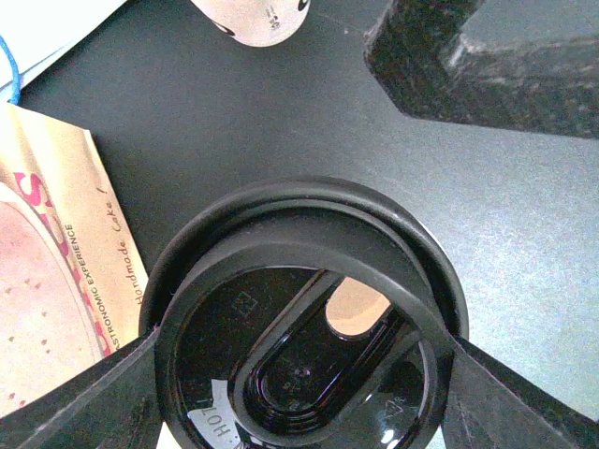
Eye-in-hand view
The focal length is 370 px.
- Depth of the spot at <570, 405> from the viewer in cm?
- 21.2 cm
- Distance from camera: which is greater, the spot at <340, 25> or the spot at <381, 232>?
- The spot at <340, 25>
- Estimate the distance from the camera to the spot at <338, 145>. In cm, please.
- 22.5 cm
- Camera-to-spot at <518, 318> range in cm?
- 21.4 cm
- does the spot at <528, 195> exceed 30 cm in distance from the camera
- Nope
